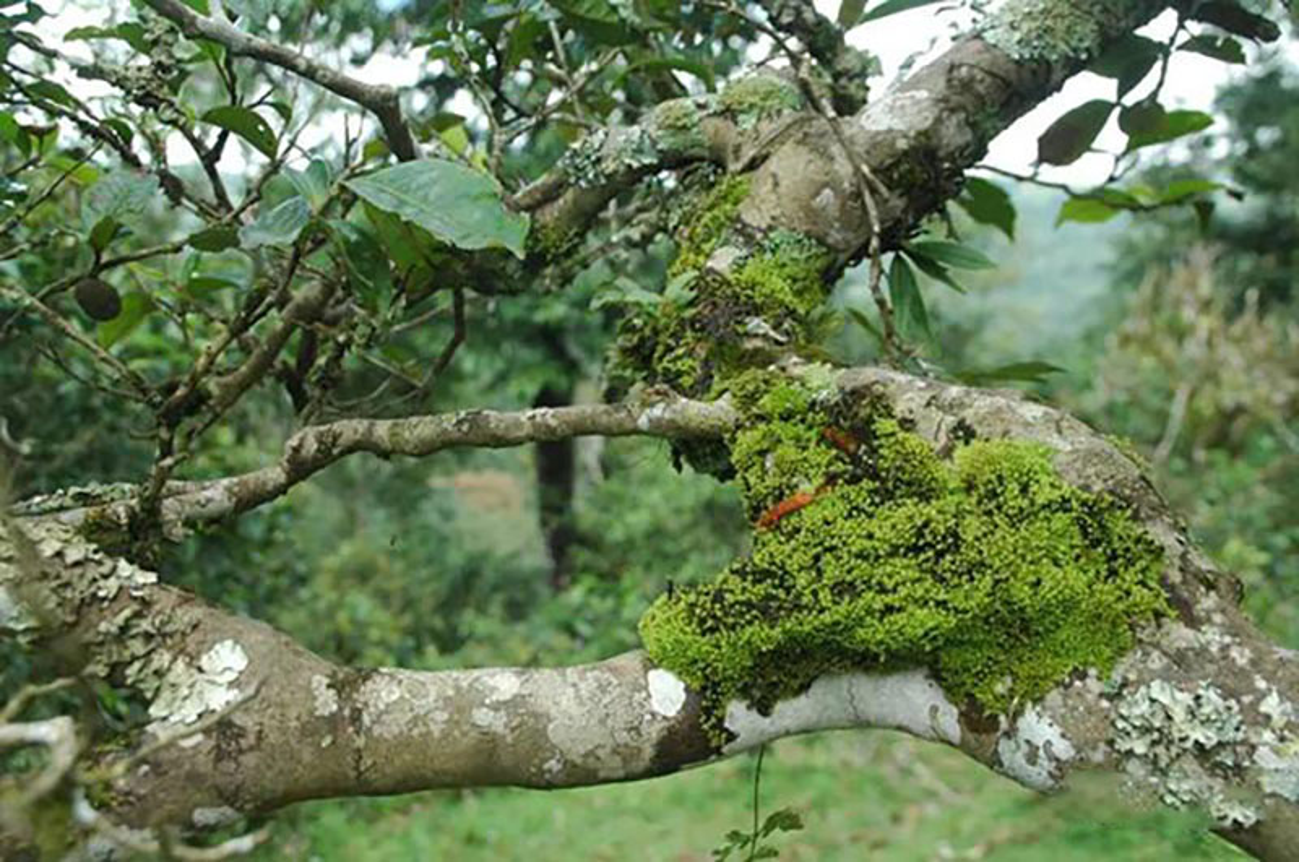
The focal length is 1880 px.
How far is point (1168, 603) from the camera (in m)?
0.78
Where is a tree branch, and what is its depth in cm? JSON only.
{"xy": [400, 442], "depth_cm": 93.3}
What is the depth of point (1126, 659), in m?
0.77
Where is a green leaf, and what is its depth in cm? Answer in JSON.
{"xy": [447, 203], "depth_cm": 85.0}
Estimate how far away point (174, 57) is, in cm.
97.3
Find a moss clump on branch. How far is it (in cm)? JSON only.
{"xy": [903, 562], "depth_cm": 81.8}
